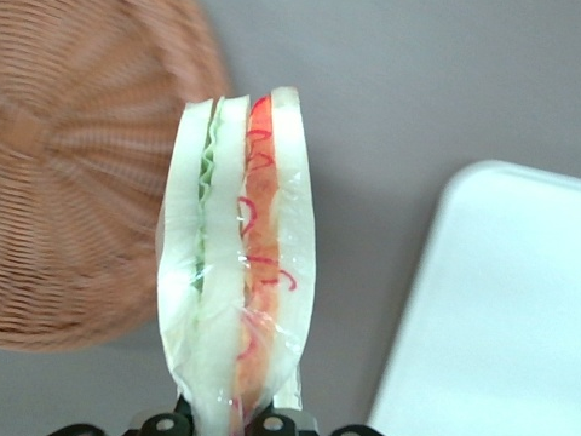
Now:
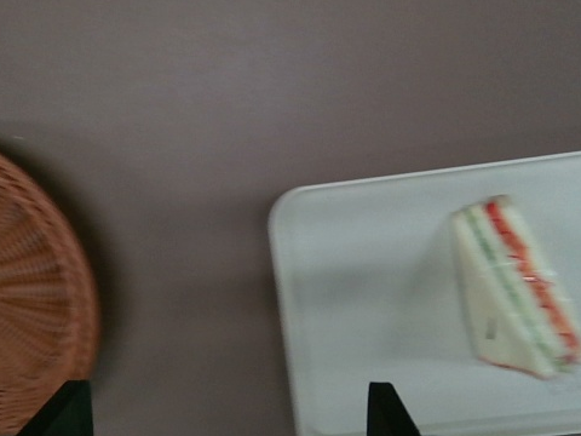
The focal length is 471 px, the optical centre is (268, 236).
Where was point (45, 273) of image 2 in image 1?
[151, 154]
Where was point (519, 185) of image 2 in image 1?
out of view
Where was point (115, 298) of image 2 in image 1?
hidden
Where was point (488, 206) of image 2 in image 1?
out of view
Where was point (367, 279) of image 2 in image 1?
[518, 296]
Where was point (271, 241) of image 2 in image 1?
[435, 215]
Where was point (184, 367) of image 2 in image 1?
hidden
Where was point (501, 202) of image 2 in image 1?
out of view
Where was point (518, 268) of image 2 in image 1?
out of view
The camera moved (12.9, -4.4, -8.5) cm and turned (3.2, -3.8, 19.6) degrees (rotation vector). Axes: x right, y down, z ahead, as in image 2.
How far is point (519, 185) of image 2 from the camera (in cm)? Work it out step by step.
Match in image 1: out of view, so can't triangulate
Depth ≈ 39.9 cm
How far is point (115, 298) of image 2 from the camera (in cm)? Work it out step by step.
Match in image 1: hidden, so can't triangulate
Depth ≈ 43.1 cm
